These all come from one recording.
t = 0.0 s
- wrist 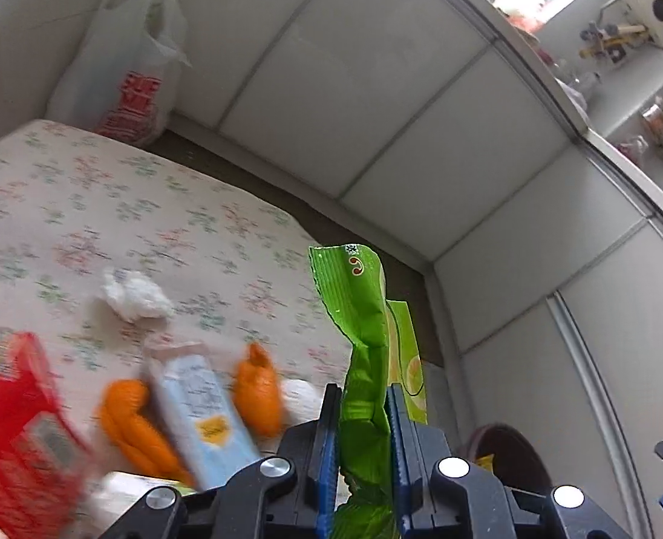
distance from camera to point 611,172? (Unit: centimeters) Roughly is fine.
75 centimeters
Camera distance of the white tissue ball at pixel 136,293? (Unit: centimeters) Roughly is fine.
28 centimeters
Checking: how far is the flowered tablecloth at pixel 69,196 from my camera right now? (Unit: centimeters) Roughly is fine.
32 centimeters
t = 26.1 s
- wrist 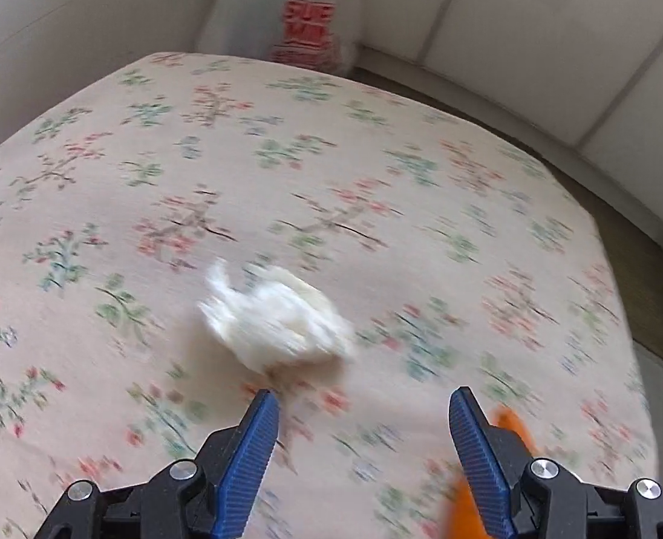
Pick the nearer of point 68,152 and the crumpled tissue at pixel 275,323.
the crumpled tissue at pixel 275,323
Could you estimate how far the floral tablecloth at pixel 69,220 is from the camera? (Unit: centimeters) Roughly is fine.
18 centimeters
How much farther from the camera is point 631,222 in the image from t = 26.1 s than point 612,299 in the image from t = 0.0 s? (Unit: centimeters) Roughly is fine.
12 centimeters
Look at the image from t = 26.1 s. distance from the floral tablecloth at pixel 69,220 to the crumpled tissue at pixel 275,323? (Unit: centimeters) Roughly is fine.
15 centimeters
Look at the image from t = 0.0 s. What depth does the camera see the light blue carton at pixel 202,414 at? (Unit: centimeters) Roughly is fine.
24 centimeters
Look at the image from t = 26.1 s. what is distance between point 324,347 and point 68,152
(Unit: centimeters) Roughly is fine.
23 centimeters
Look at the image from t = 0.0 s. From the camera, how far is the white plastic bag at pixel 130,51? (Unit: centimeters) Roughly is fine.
57 centimeters
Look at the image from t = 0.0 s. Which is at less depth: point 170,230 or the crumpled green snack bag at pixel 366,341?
the crumpled green snack bag at pixel 366,341
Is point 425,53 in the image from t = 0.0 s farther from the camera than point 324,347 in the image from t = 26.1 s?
yep
